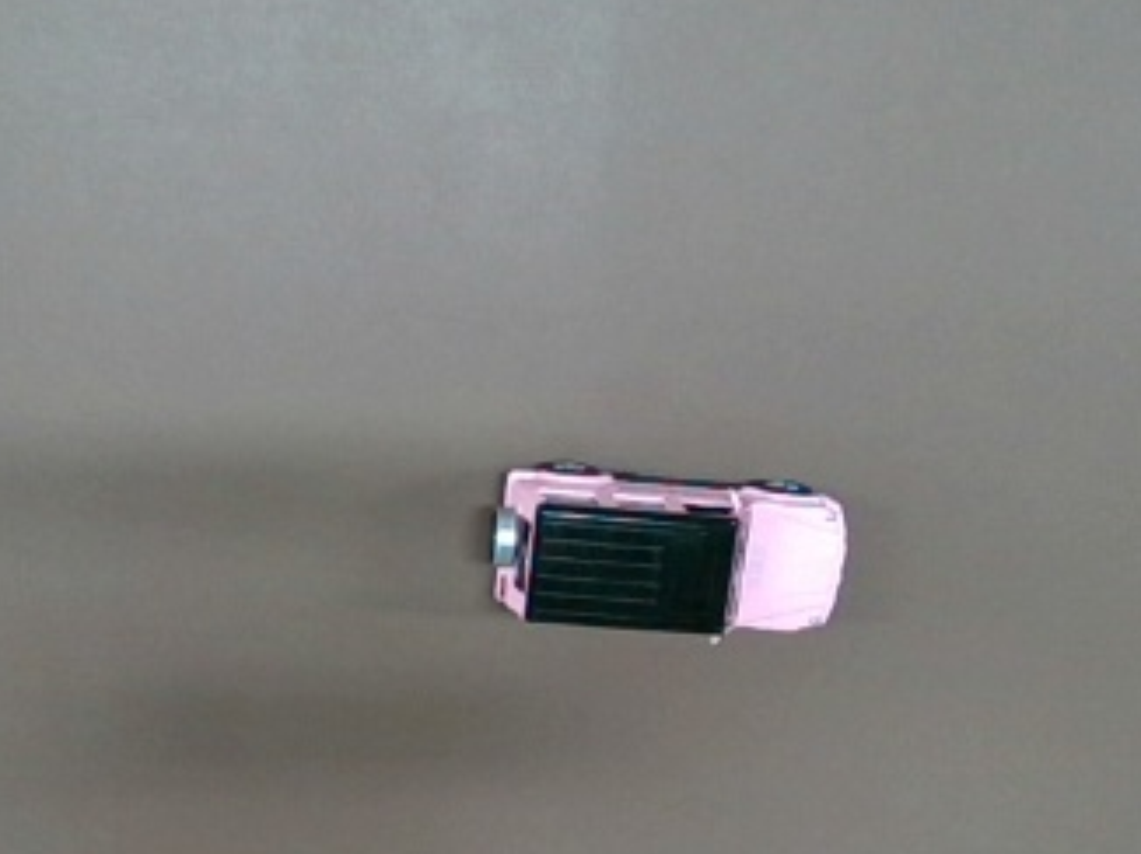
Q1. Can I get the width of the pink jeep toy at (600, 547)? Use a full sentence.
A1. The real width of the pink jeep toy at (600, 547) is roughly 5.2 centimetres.

